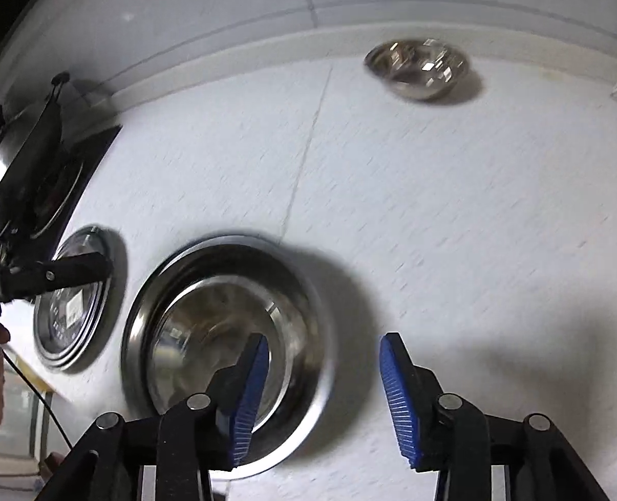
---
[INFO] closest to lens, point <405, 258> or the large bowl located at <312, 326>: the large bowl located at <312, 326>
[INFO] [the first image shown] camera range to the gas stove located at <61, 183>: 471 mm
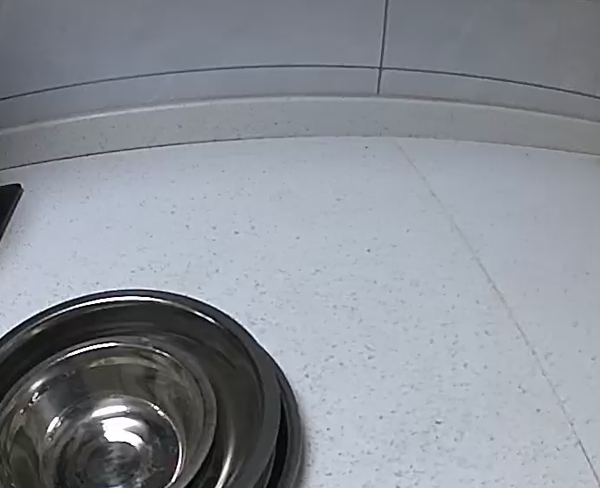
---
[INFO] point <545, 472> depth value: 279 mm
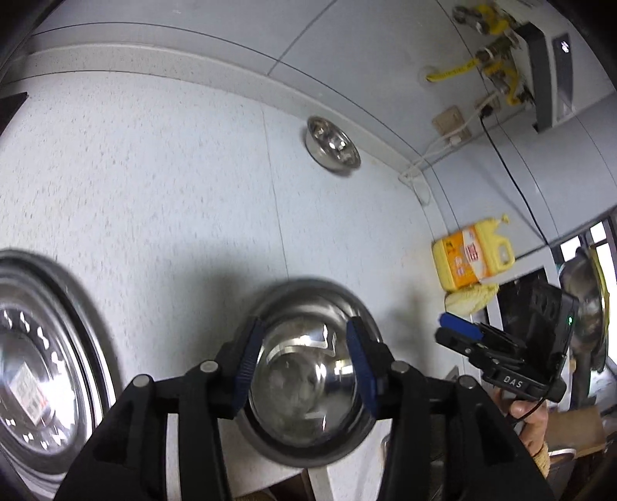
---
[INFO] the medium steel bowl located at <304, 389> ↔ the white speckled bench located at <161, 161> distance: 279 mm
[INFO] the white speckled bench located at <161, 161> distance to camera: 205 mm
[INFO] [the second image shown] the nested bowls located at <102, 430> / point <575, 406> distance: 306 mm
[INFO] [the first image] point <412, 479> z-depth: 155 mm
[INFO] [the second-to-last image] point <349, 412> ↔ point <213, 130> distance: 407 mm
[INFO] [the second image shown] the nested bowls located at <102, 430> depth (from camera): 270 mm
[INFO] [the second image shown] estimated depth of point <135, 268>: 421 mm
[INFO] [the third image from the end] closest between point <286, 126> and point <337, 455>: point <337, 455>
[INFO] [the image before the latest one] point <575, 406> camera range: 323 mm
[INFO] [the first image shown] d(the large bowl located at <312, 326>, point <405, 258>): 90 mm
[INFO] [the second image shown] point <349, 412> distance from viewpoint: 312 mm
